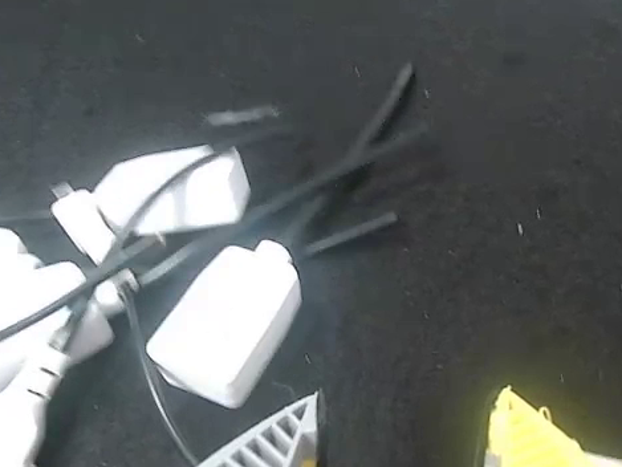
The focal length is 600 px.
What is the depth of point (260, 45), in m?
0.302
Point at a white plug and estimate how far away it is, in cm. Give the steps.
Position in the image: (223, 331)
Edges: (184, 389), (281, 245)
Size in the image = √((281 - 184)² + (389 - 245)²) = 174 px
Physical size ≈ 5.8 cm
Distance from the camera = focal length × physical size / size in the image = 600 × 5.8 / 174 = 20.0 cm
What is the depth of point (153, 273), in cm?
21.4
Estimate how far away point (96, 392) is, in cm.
19.7
